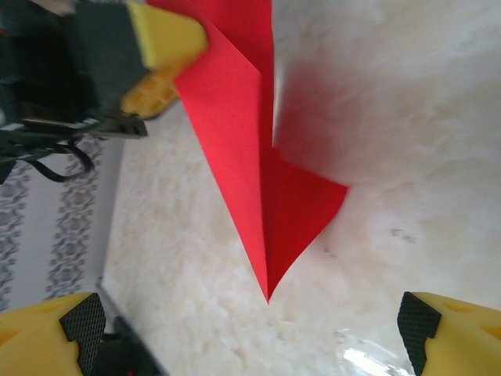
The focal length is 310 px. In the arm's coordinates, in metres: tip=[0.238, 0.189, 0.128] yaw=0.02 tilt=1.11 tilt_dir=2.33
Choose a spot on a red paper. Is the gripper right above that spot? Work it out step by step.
Red paper: at (280, 204)
Spot straight below the gripper: (431, 293)
Offset right in the image ≈ -0.067 m
Offset up in the image ≈ 0.055 m
Image right, in the arm's axes = (cos(yaw), sin(yaw)) = (cos(0.02), sin(0.02)) = (1.000, 0.020)
Image up, in the arm's axes = (-sin(yaw), cos(yaw)) = (-0.020, 1.000)
Move = offset right * image right + offset up * image up = -0.067 * (1.000, 0.020) + 0.055 * (-0.020, 1.000) = (-0.068, 0.054) m
Target = tip + move = (0.238, 0.189) + (-0.068, 0.054) = (0.170, 0.243) m
Length of the move = sqrt((-0.068)^2 + 0.054^2) = 0.087 m
Lined up (within 0.02 m)? 0.087 >= 0.02, so no
